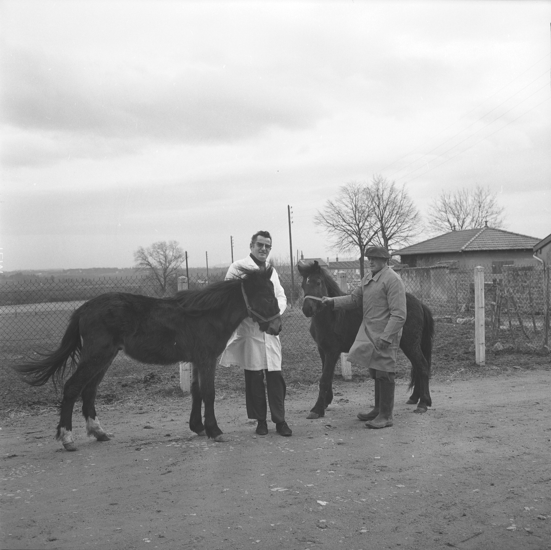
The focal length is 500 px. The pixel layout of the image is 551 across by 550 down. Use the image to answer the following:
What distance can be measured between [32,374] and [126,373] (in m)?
1.45

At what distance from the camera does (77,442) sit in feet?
16.6

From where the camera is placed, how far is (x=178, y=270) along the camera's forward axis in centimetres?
2819

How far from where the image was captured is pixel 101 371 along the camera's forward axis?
4.97 meters

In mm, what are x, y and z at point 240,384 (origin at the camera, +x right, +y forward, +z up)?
(-535, 7746, -1688)

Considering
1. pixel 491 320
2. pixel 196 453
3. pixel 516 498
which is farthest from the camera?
pixel 491 320

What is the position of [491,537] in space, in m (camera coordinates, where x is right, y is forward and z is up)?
(1.29, 3.01, -1.57)

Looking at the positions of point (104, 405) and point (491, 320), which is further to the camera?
point (491, 320)

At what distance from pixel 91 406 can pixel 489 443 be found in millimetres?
3910

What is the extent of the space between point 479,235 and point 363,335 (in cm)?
3013

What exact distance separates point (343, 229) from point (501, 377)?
3758 cm

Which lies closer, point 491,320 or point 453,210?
point 491,320

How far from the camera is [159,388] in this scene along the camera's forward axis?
7383 millimetres

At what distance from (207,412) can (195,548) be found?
7.20 feet

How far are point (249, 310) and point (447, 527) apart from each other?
8.69 feet

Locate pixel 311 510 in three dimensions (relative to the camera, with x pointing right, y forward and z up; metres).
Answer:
(0.24, 3.37, -1.58)

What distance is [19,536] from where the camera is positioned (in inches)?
119

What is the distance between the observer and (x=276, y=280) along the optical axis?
5391 millimetres

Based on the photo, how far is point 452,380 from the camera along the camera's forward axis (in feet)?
26.5

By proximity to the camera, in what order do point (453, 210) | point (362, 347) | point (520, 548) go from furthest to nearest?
point (453, 210)
point (362, 347)
point (520, 548)

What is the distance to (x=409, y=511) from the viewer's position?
335 centimetres

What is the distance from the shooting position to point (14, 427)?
18.5ft

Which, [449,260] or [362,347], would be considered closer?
[362,347]
